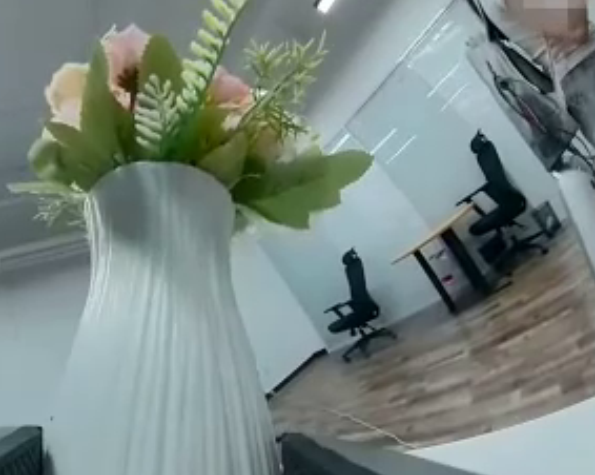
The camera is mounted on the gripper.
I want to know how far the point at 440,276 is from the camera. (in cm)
Roughly 394.5 centimetres from the viewpoint.
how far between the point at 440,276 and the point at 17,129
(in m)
It comes to 4.862 metres.
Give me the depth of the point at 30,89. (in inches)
The camera is 82.1 inches from the point at 30,89.
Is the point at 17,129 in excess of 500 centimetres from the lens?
no
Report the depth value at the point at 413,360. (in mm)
Looks like 2778 millimetres.
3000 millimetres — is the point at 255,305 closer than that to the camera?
no
